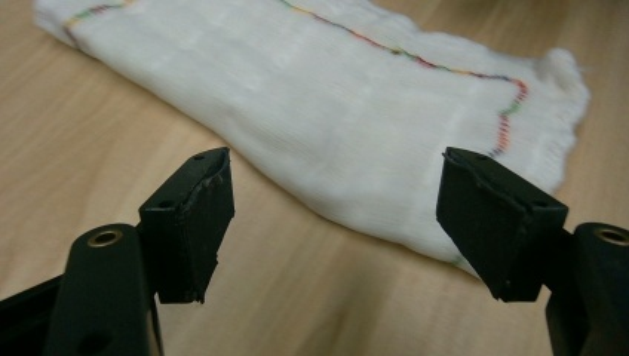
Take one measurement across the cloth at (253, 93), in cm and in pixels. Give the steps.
Real size ≈ 26.6 cm
Opposite edges: (82, 51), (562, 171)
Apparent size = √((562 − 82)² + (171 − 51)²) = 495 px
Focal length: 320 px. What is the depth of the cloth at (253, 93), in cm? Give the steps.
Depth = focal length × real size / apparent size = 320 × 26.6 / 495 = 17.2 cm
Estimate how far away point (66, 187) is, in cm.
14.6
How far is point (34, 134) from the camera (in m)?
0.159
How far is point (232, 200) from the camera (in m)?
0.101
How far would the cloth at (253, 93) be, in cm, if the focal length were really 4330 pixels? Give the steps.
Depth = focal length × real size / apparent size = 4330 × 26.6 / 495 = 232.7 cm
